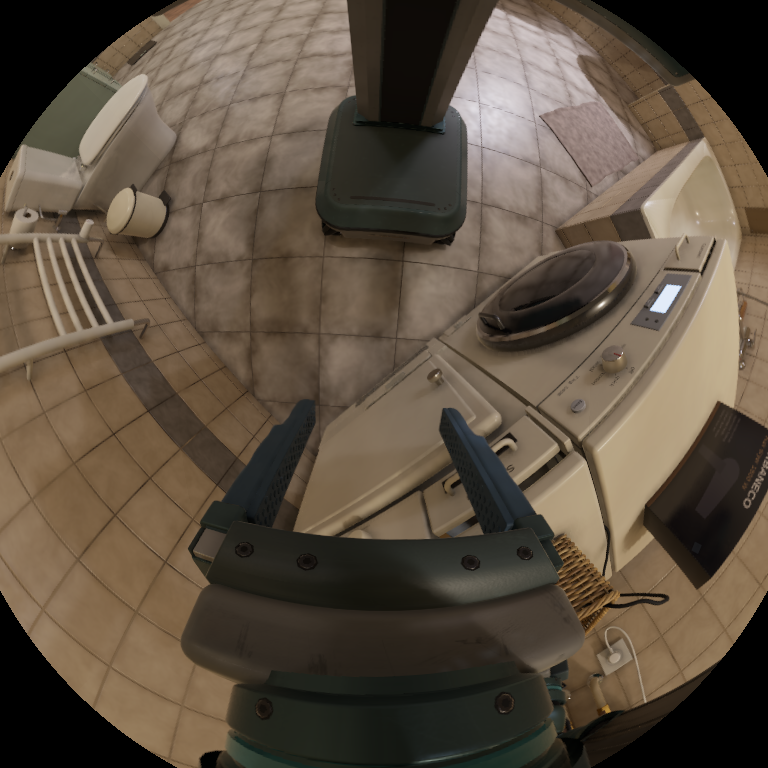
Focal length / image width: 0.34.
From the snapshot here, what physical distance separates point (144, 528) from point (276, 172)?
126.0cm

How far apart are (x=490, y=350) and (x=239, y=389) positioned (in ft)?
3.180

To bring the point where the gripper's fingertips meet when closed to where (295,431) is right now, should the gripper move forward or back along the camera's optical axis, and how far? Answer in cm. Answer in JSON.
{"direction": "back", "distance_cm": 4.5}

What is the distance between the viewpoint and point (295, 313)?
96.2cm

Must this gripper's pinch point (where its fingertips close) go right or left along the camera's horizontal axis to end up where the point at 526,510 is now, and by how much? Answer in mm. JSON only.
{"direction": "right", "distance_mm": 54}

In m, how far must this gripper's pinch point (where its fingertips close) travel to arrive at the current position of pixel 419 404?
0.403

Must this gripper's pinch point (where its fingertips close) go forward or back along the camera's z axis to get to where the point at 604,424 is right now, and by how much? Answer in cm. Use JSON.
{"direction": "forward", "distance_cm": 6.3}

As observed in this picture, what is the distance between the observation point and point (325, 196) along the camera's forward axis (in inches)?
24.07

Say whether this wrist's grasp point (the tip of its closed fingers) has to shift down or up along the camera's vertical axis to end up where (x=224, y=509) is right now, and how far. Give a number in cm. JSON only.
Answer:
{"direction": "down", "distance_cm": 1.8}

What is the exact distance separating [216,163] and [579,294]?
4.707 feet

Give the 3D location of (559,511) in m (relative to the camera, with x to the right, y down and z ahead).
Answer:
(0.213, 0.155, 0.243)

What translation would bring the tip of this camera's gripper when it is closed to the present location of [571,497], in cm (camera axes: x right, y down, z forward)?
(22.7, 11.5, 7.0)

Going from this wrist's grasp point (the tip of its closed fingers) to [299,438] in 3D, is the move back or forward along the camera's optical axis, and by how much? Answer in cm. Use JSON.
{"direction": "back", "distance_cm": 4.4}

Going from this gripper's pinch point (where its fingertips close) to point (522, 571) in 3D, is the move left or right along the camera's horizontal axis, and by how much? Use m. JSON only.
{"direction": "right", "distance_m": 0.036}

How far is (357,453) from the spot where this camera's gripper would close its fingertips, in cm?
44.7

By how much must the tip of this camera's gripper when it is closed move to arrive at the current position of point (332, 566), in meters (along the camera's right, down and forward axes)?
(-0.008, 0.019, -0.120)

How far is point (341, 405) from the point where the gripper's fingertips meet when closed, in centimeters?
94.1

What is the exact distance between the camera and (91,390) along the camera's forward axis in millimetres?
380

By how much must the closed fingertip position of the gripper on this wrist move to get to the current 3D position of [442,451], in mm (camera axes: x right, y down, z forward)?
(93, 82, 217)

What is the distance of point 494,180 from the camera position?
79.8 centimetres
